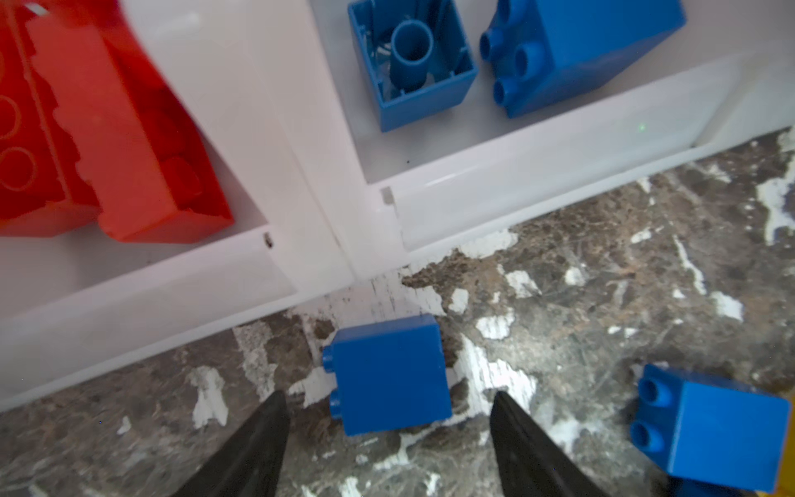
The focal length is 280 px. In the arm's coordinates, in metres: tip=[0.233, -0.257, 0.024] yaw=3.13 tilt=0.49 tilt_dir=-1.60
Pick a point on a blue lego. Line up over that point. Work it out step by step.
Blue lego: pixel (385, 359)
Going straight down, the gripper lands at: (384, 404)
Gap right in the image: about 0.000 m
Gap up in the image: about 0.014 m
Image right, in the arm's axes = (cos(yaw), sin(yaw)) = (cos(3.13), sin(3.13)) = (-1.000, 0.012)
Image up, in the arm's axes = (-sin(yaw), cos(yaw)) = (-0.012, -1.000)
Move = gap right * image right + gap up * image up = 0.000 * (-1.000, 0.012) + 0.014 * (-0.012, -1.000) = (0.000, -0.014) m
Goal = tip + move = (0.233, -0.257) + (0.000, -0.014) = (0.233, -0.271) m
Length of the move = sqrt(0.000^2 + (-0.014)^2) = 0.014 m
Already lined up (within 0.02 m)? 0.014 < 0.02, so yes
